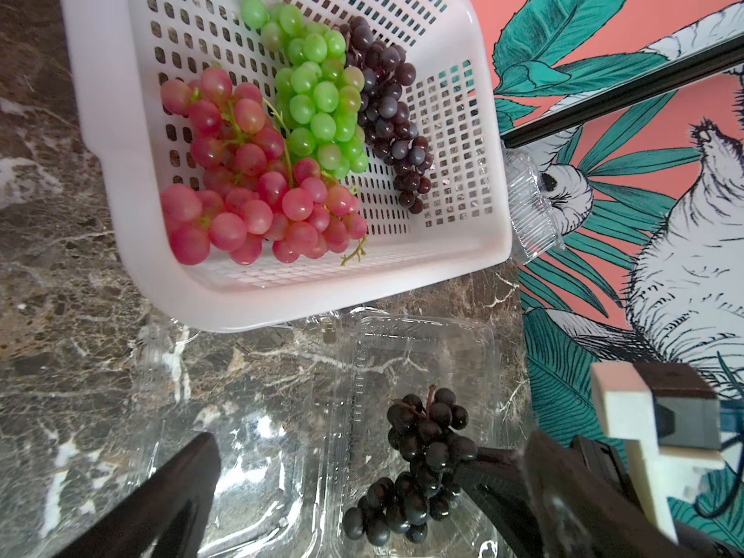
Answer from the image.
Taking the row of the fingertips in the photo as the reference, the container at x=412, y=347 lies above it.
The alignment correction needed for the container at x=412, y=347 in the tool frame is 5.2 centimeters right and 15.3 centimeters down.
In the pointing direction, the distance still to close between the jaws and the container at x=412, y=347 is 22.8 centimeters.
